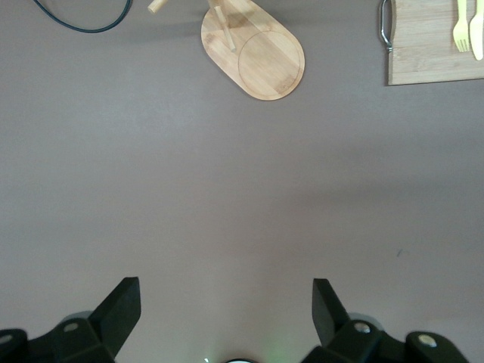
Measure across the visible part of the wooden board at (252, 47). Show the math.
Real size: about 13.5 cm
Edge pixels: (228, 75), (277, 21)
Size in the image = sqrt((277 - 228)^2 + (75 - 21)^2) = 73 px
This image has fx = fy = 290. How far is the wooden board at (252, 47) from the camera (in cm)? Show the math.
Depth = focal length * real size / size in the image = 290 * 13.5 / 73 = 53.6 cm
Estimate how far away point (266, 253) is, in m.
0.652
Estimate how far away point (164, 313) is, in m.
0.687
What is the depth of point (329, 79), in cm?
57.7
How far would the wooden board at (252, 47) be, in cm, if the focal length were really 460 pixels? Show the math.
Depth = focal length * real size / size in the image = 460 * 13.5 / 73 = 85.1 cm
